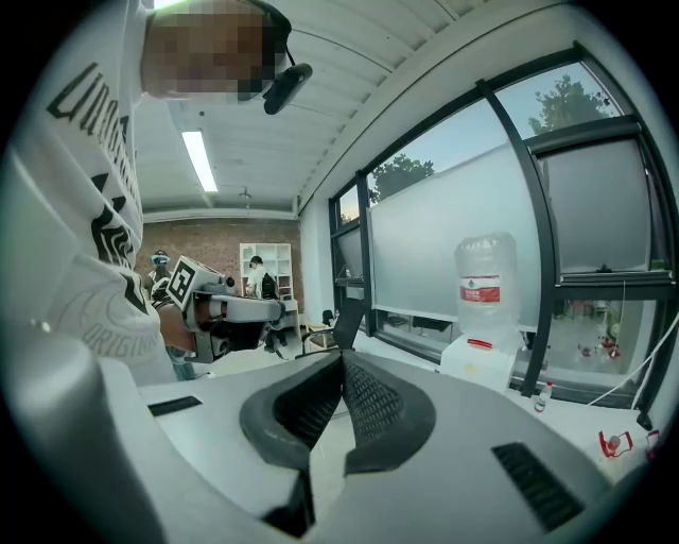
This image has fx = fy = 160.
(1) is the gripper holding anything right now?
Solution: No, its jaws are empty.
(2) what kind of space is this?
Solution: It's an indoor room that looks like a workspace or lab, with big windows along one side.
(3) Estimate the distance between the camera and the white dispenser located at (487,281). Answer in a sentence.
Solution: In this image, the depth of the white dispenser located at (487,281) is roughly 0.47 m.
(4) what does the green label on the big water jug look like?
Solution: The label on the jug is red and white, not green.
